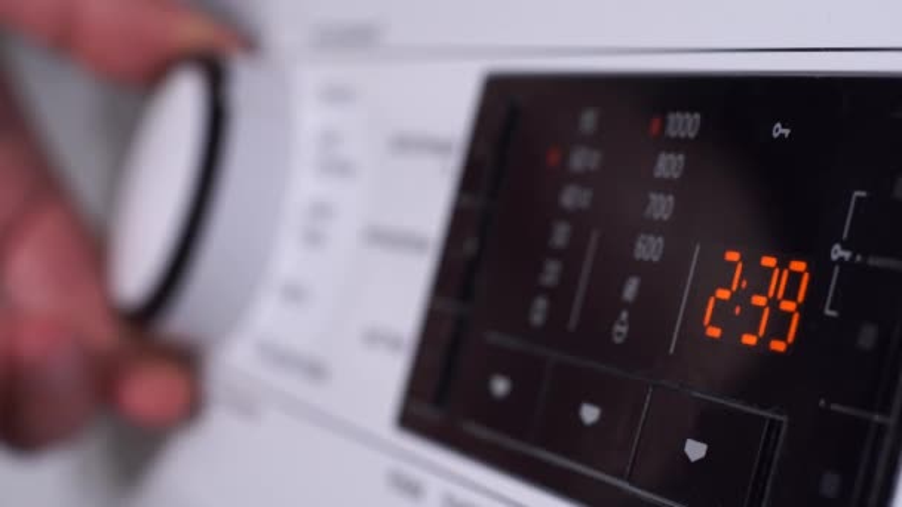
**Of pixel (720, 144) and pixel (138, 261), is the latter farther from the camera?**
yes

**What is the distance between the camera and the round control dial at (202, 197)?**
approx. 28.1 centimetres

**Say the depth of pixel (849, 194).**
approx. 21.2 centimetres

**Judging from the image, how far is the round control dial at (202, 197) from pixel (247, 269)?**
approx. 1.8 centimetres

